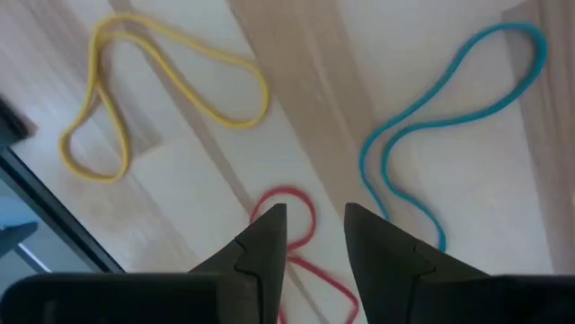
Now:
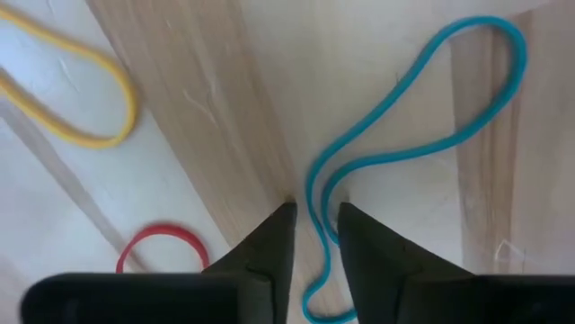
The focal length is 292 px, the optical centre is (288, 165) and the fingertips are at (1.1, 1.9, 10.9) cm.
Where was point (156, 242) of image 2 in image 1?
[277, 201]
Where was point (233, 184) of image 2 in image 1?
[336, 150]
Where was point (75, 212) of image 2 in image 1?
[219, 180]
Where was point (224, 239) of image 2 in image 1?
[327, 196]
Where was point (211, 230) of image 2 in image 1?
[319, 191]
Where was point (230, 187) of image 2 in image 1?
[334, 153]
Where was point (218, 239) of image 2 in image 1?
[323, 197]
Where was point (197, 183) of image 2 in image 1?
[309, 152]
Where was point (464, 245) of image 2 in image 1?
[539, 190]
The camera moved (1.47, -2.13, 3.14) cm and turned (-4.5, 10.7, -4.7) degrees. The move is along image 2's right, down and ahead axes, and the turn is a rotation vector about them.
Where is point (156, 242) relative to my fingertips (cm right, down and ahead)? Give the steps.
Same point in image 1: (277, 201)
Lens distortion: small
Without the rotation = (277, 201) rotated by (4.5, -10.7, 4.7) degrees = (220, 175)
Disparity in y = 175 − 242 = -67 px
Pixels from centre = 175 − 165 = 10 px
Depth = (focal length × move down − pixels from centre × move ahead) ÷ disparity = (292 × (-2.13) − 10 × 3.14) ÷ (-67) = (-621.96 − 31.4) ÷ (-67) = -653.36 ÷ (-67) = 9.8 cm
Right of the camera = (x − centre x) × depth ÷ focal length = (156 − 288) × 9.8 ÷ 292 = -4.4 cm
Down from the camera = (y − centre y) × depth ÷ focal length = (242 − 165) × 9.8 ÷ 292 = 2.6 cm
Offset = (right, down, depth) − fingertips = (-4.4, 2.6, 9.8) − (1.1, 1.9, 10.9) = (-5.5, 0.7, -1.1) cm
Between the fingers? no
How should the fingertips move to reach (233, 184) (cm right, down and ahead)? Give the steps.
Same point in image 1: (336, 150)
Lens distortion: small
Without the rotation = (336, 150) rotated by (4.5, -10.7, 4.7) degrees = (283, 129)
Disparity in y = 129 − 184 = -55 px
Pixels from centre = 129 − 165 = -36 px
Depth = (focal length × move down − pixels from centre × move ahead) ÷ disparity = (292 × (-2.13) − (-36) × 3.14) ÷ (-55) = (-621.96 − (-113.04)) ÷ (-55) = -508.92 ÷ (-55) = 9.3 cm
Right of the camera = (x − centre x) × depth ÷ focal length = (233 − 288) × 9.3 ÷ 292 = -1.8 cm
Down from the camera = (y − centre y) × depth ÷ focal length = (184 − 165) × 9.3 ÷ 292 = 0.6 cm
Offset = (right, down, depth) − fingertips = (-1.8, 0.6, 9.3) − (1.1, 1.9, 10.9) = (-2.9, -1.3, -1.6) cm
Between the fingers? maybe
